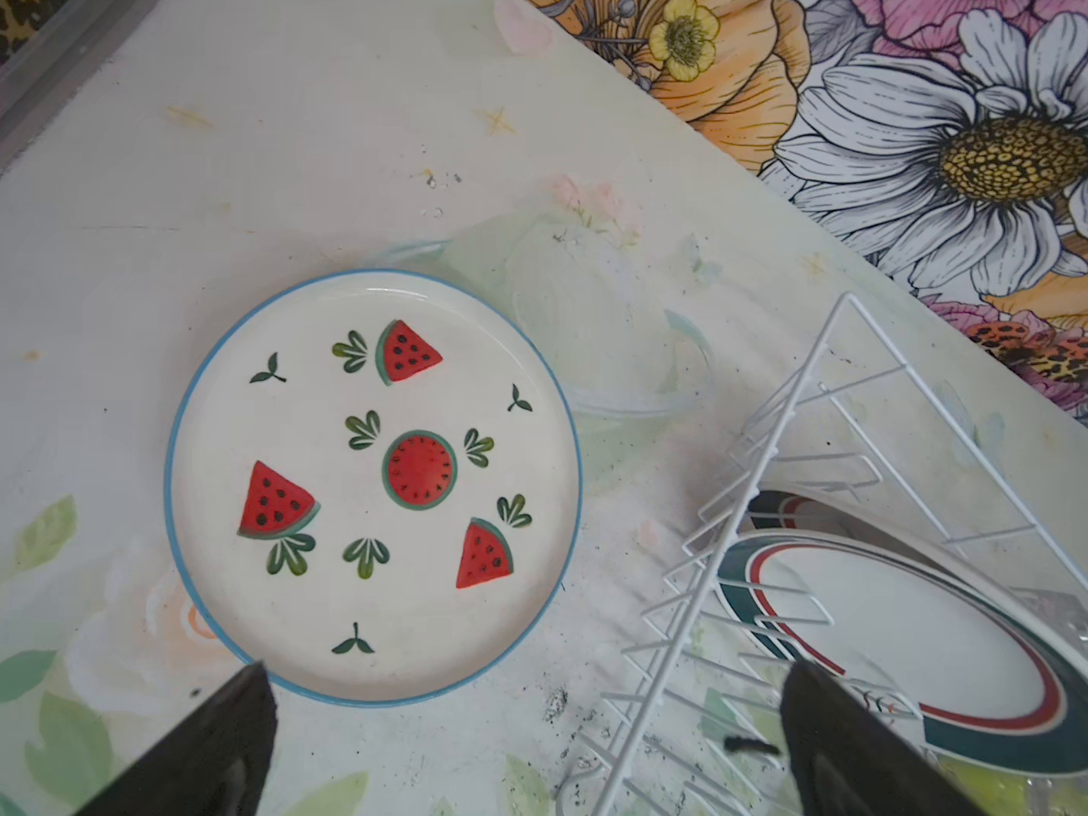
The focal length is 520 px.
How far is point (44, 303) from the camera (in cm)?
24.9
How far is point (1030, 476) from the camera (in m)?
0.566
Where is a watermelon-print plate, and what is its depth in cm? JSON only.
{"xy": [373, 461], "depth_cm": 27.2}
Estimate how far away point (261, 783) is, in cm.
8.9
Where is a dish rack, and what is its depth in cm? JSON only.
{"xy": [721, 804], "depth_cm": 32.3}
